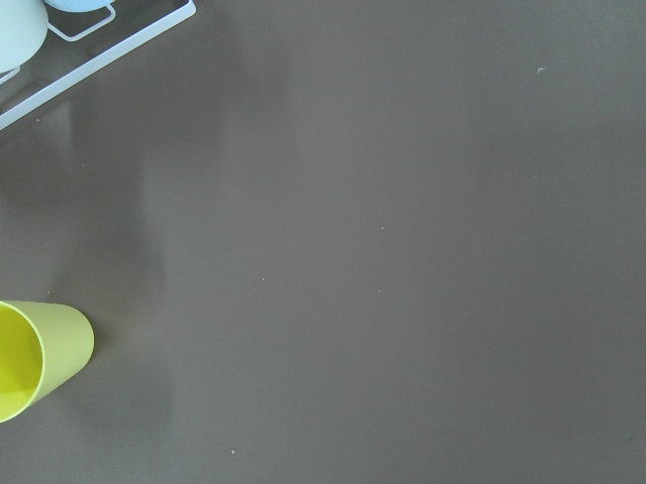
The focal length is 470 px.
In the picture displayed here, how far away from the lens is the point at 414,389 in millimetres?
361

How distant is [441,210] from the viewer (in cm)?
36.6

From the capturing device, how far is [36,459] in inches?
14.31

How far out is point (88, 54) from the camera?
375 millimetres

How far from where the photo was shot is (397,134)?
1.211 ft

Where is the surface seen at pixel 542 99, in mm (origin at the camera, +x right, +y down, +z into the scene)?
(172, -114, 368)

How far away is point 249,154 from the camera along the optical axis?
371 millimetres

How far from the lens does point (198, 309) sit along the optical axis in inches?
14.41

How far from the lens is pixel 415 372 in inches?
14.22

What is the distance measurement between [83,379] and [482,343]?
311mm

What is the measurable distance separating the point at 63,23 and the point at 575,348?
0.474 meters

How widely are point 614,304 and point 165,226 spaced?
1.161 feet

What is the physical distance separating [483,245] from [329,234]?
4.73 inches

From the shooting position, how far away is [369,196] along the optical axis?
36.8 cm

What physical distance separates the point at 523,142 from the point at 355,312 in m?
0.186

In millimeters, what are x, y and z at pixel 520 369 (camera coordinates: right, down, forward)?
(151, 96, 360)

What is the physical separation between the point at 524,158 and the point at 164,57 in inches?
11.66

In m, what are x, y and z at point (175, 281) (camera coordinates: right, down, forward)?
(-0.116, 0.029, 0.367)
